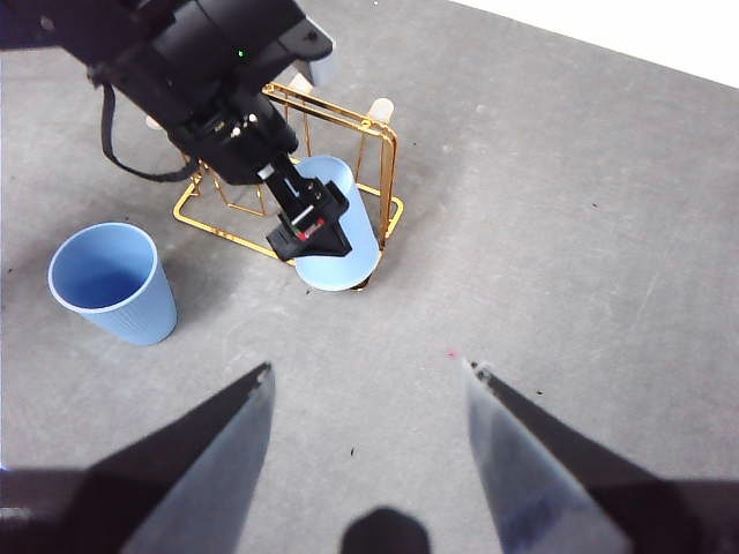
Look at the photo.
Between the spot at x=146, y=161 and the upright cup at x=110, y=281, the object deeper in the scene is the spot at x=146, y=161.
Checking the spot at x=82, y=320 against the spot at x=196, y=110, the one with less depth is the spot at x=196, y=110.
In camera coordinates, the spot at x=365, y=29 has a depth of 28.5 in.
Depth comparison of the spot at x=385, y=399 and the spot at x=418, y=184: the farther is the spot at x=418, y=184.
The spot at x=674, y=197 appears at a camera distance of 24.1 in.
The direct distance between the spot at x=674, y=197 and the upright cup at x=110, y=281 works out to 24.2 in.
